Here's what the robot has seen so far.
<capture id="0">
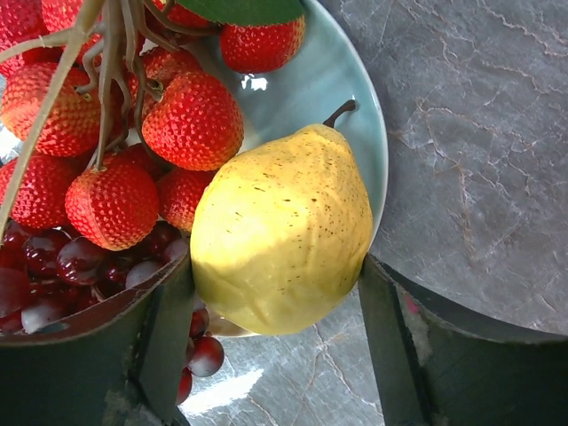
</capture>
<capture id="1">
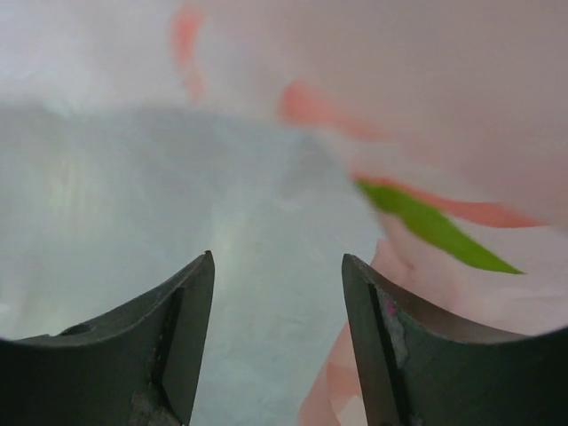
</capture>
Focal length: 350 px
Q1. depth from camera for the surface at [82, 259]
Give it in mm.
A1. 255 mm.

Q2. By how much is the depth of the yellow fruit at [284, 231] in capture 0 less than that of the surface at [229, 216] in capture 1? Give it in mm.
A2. 142 mm.

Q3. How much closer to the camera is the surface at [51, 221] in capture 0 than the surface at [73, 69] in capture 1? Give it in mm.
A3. 60 mm.

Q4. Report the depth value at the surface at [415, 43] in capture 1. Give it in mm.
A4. 234 mm.

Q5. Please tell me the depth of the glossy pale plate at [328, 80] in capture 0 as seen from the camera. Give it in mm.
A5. 162 mm.

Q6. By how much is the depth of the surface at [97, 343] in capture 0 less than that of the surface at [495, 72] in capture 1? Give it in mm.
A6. 181 mm.

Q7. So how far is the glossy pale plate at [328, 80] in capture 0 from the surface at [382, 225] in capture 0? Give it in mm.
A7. 79 mm.

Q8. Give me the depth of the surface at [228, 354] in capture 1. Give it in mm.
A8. 304 mm.

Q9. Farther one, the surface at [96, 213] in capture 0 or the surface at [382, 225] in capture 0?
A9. The surface at [382, 225] in capture 0.

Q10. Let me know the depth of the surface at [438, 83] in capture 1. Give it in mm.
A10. 246 mm.

